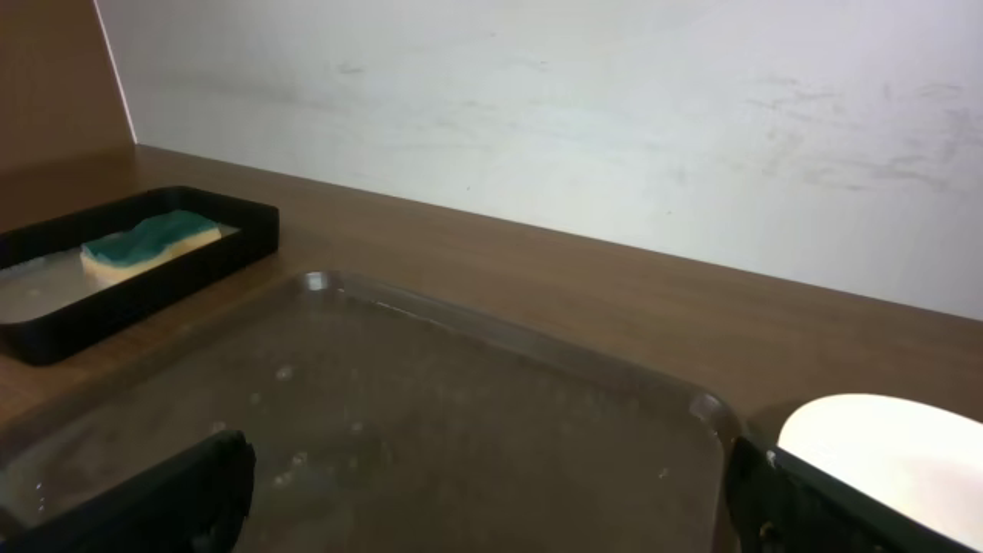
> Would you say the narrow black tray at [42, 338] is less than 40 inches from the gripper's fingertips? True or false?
true
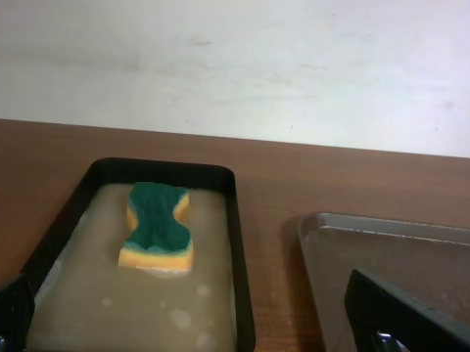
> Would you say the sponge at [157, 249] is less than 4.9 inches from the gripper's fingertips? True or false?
false
